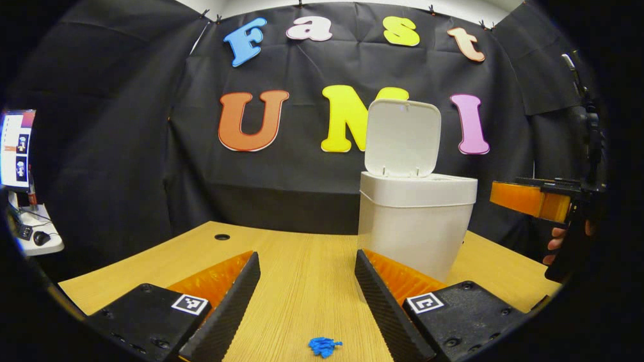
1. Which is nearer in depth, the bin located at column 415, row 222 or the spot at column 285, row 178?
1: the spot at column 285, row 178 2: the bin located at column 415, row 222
2
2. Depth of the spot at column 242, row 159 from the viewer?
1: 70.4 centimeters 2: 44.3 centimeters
1
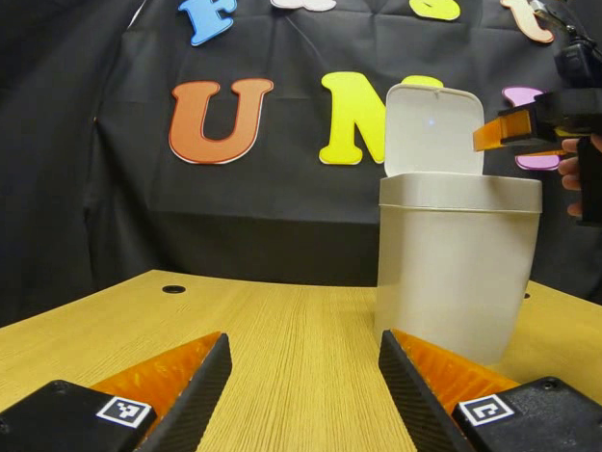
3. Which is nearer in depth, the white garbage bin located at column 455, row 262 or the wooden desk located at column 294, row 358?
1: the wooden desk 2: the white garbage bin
2
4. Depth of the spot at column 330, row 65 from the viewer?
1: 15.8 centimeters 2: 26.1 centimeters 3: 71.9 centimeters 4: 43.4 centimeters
3
